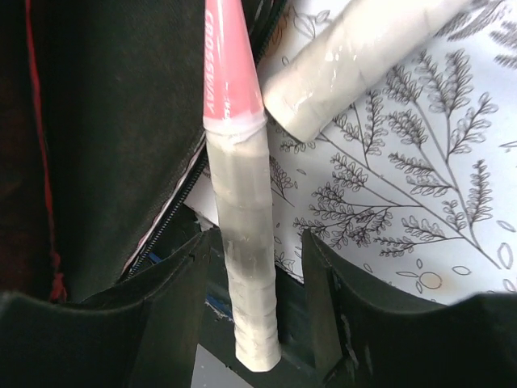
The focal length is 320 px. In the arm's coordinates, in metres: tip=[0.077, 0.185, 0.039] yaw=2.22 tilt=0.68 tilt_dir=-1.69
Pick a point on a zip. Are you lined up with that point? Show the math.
Zip: at (262, 36)
Where the gripper would land, going straight down: (255, 238)
Gap right in the picture ≈ -0.003 m
Gap up in the picture ≈ 0.086 m
Picture right, in the arm's axes = (cos(yaw), sin(yaw)) = (cos(2.22), sin(2.22)) = (-0.605, 0.797)
Picture up, in the arm's axes = (-sin(yaw), cos(yaw)) = (-0.797, -0.605)
Move = gap right × picture right + gap up × picture up = -0.003 × (-0.605, 0.797) + 0.086 × (-0.797, -0.605) = (-0.067, -0.054) m
Target = tip + move = (0.077, 0.185) + (-0.067, -0.054) = (0.010, 0.131) m
Length of the move = √((-0.067)² + (-0.054)²) = 0.086 m
Lined up (within 0.02 m)? 0.086 ≥ 0.02, so no
